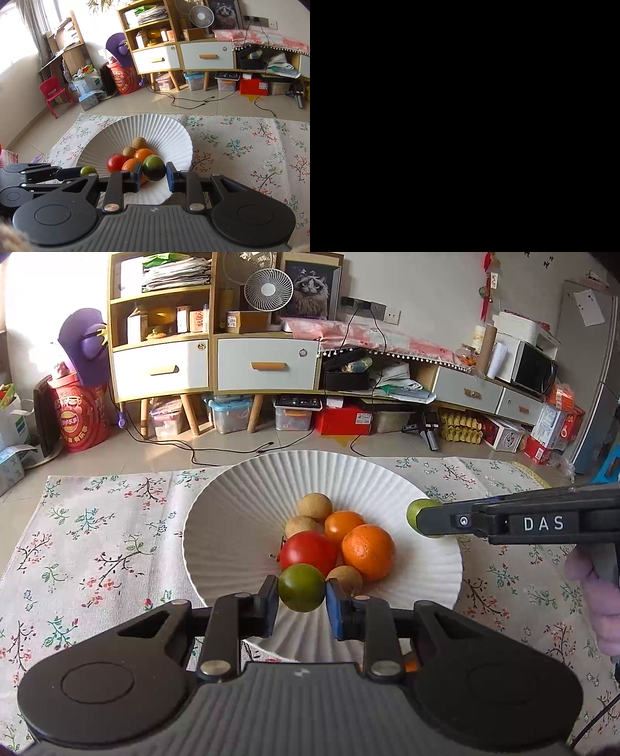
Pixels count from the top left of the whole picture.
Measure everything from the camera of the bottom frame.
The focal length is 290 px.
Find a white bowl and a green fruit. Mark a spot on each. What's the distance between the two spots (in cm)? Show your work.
White bowl: pixel (248, 500), depth: about 24.4 cm
Green fruit: pixel (301, 587), depth: about 14.0 cm
Offset across the image: about 6.7 cm
Depth offset = 24.4 - 14.0 = 10.4 cm
Total distance = sqrt(offset across the image^2 + depth offset^2) = sqrt(6.7^2 + 10.4^2) = 12.4 cm
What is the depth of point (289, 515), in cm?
25.2
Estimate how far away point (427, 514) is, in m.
0.17
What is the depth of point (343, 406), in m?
1.11
